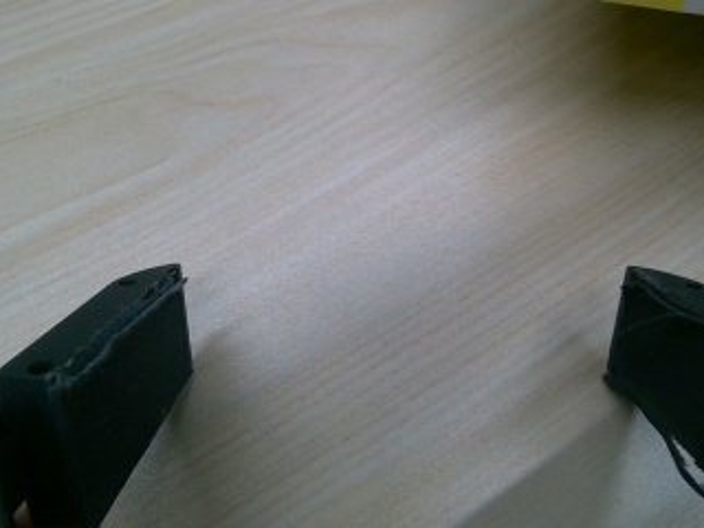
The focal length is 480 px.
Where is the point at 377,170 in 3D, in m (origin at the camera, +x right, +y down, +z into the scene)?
(0.007, -0.024, 0.123)

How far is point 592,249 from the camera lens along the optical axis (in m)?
0.112

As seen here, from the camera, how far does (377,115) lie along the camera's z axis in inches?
5.15

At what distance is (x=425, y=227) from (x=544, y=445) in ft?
0.175

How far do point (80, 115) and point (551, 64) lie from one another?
0.444ft

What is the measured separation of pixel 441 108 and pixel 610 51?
0.058 meters

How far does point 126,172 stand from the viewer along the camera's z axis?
124mm

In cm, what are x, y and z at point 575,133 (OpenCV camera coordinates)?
(6.0, -3.5, 12.7)

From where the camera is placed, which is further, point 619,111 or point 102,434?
point 619,111

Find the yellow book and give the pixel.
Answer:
[652,3]

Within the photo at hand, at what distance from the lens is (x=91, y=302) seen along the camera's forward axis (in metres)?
0.074

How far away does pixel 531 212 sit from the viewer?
117 millimetres

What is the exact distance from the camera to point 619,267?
0.361 feet

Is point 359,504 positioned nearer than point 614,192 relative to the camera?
Yes

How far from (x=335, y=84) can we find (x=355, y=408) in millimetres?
90

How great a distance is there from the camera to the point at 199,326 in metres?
0.105

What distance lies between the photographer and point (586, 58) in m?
0.140

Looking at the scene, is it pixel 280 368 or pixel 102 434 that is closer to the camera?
pixel 102 434
